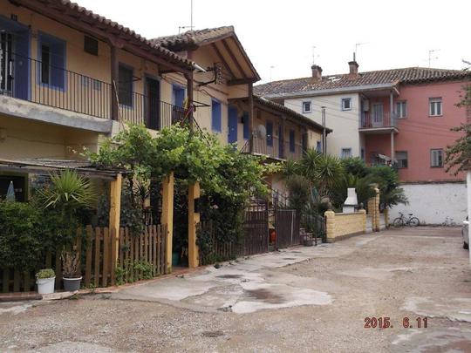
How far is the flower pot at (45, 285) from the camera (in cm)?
839.8
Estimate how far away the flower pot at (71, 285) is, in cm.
872.7
